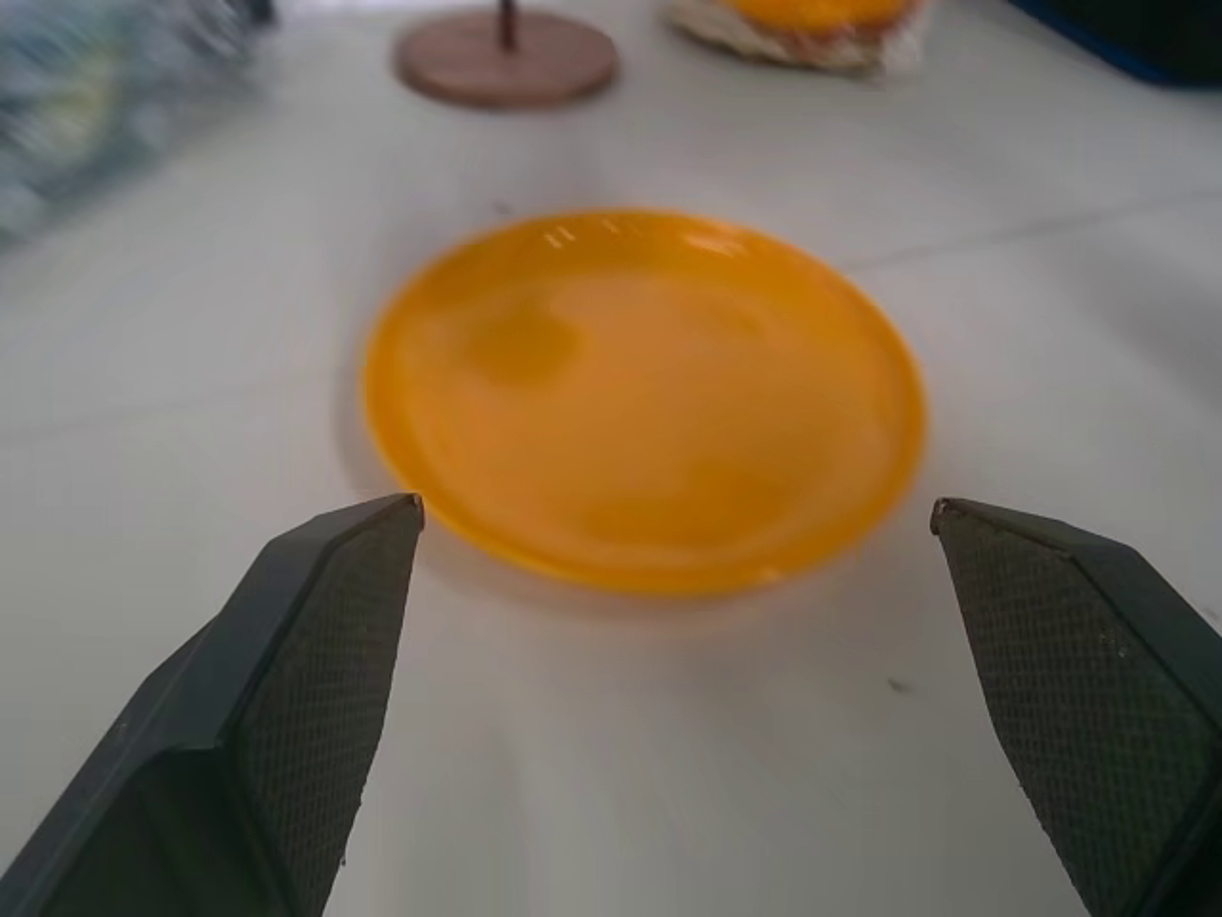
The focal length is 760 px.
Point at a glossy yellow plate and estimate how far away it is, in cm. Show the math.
Position in the image: (608, 447)
Edge pixels: (367, 403), (923, 403)
Apparent size = 923 − 367 = 556 px
True size ≈ 19.4 cm
Depth = focal length × true size / apparent size = 760 × 19.4 / 556 = 26.5 cm
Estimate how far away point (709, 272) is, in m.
0.335
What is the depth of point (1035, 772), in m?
0.079
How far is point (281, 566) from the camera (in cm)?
7.3
